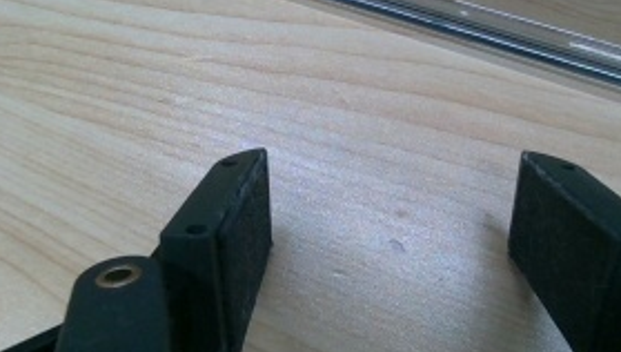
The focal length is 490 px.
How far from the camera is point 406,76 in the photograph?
0.128 m

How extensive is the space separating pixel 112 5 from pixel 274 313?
0.347 feet

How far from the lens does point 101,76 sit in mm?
135

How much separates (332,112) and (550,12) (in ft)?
0.239

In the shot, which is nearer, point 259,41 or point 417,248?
point 417,248

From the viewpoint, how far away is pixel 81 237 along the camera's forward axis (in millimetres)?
112

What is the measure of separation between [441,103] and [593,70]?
0.044 meters

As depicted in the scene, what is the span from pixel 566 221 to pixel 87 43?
0.431 ft

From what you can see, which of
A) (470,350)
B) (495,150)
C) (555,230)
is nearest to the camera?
(555,230)

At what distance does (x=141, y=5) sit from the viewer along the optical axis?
0.485ft

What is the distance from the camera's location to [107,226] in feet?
0.371

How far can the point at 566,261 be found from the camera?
0.227 ft

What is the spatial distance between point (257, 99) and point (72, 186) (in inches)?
1.91

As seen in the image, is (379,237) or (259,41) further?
(259,41)

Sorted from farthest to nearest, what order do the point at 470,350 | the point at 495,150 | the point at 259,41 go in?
the point at 259,41
the point at 495,150
the point at 470,350

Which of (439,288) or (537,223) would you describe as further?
(439,288)

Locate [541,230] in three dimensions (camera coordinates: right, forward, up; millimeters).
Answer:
(39, 78, -9)

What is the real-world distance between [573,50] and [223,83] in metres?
0.096

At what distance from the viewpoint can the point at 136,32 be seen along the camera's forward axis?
142 millimetres

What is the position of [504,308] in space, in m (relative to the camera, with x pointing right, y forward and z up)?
(0.040, 0.097, -0.027)

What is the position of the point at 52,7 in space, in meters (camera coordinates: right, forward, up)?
(-0.076, 0.150, 0.050)

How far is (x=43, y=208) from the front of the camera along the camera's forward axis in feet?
0.382

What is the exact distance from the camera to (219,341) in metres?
0.069
